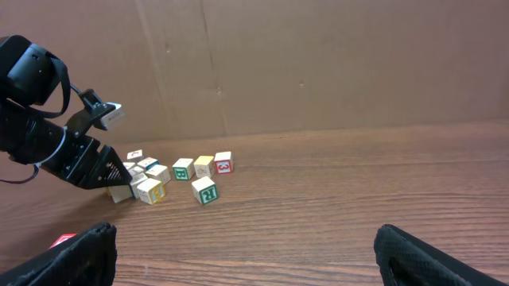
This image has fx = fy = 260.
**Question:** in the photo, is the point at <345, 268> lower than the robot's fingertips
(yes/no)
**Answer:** Yes

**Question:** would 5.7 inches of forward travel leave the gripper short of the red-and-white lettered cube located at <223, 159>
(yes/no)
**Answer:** Yes

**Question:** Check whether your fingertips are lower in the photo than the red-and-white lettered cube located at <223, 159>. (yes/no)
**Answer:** Yes

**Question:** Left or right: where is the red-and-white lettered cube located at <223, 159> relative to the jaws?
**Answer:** Left

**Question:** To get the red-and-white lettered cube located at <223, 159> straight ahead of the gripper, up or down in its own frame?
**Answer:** Down

